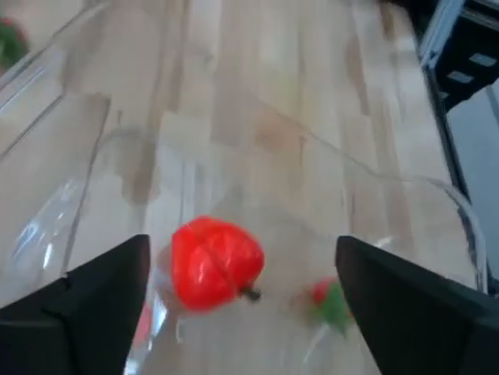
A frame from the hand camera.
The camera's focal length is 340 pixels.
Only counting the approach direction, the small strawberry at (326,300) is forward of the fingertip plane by 10.4 centimetres.
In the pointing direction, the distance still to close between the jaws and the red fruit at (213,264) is 7.2 centimetres.
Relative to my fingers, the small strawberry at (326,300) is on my right.
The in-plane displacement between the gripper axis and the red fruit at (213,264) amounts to 1.1 centimetres left and 5.0 centimetres down.
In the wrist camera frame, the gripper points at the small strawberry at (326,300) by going down.
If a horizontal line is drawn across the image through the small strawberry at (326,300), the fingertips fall above it.
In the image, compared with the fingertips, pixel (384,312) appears lower.
